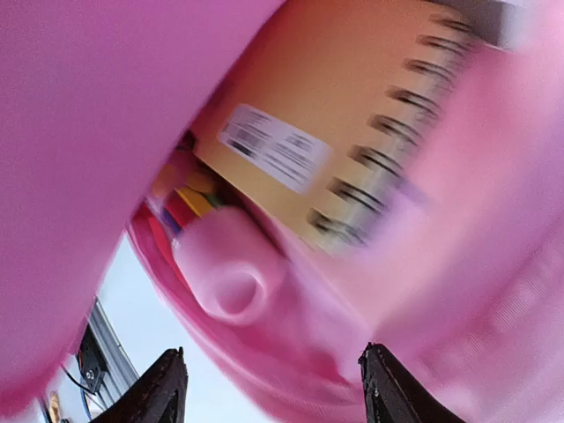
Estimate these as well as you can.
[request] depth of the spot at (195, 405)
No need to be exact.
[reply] Approx. 0.26m.
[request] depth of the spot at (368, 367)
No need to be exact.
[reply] Approx. 0.09m.
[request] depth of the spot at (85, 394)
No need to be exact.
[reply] Approx. 0.37m.
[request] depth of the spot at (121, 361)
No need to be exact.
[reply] Approx. 0.34m.
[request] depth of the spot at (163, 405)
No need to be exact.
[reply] Approx. 0.07m.
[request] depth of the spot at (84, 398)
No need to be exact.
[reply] Approx. 0.37m.
